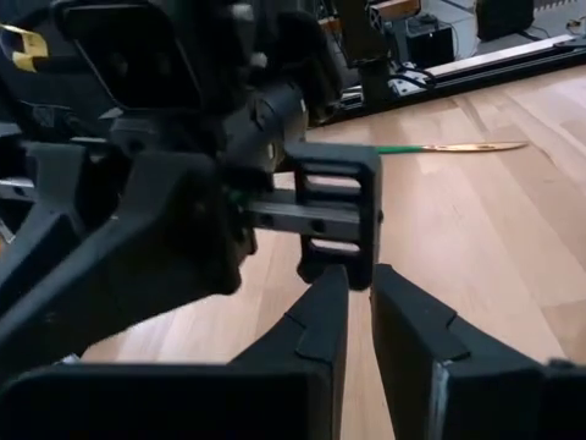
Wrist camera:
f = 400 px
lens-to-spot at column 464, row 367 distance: 55 millimeters
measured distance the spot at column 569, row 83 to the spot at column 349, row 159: 633 millimeters
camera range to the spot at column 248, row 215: 151 millimeters
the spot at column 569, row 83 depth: 578 millimeters
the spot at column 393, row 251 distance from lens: 390 millimeters
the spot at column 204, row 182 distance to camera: 130 millimeters
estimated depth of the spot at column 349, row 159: 132 millimeters
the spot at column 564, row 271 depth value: 305 millimeters
